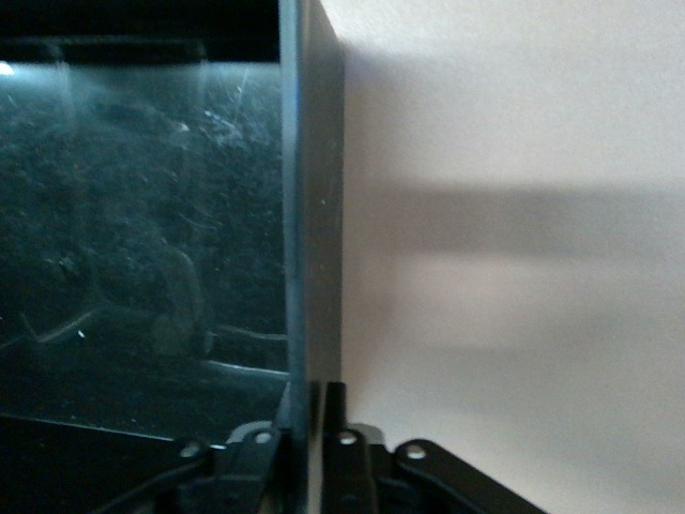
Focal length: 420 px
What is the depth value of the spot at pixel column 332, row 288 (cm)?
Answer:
I'd say 16.2 cm.
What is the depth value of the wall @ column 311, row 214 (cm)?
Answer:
I'd say 11.2 cm.
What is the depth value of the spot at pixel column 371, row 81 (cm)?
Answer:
I'd say 18.5 cm.
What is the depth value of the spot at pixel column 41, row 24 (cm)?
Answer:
I'd say 18.3 cm.
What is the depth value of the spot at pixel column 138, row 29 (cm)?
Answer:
I'd say 18.3 cm.
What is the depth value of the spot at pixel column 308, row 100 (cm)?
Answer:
I'd say 10.0 cm.
